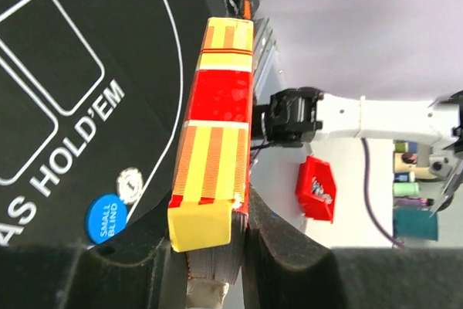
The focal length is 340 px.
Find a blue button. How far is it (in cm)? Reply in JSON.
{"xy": [108, 212], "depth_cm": 33.7}
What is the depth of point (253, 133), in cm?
55.7
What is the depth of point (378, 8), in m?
0.661
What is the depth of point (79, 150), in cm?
31.4
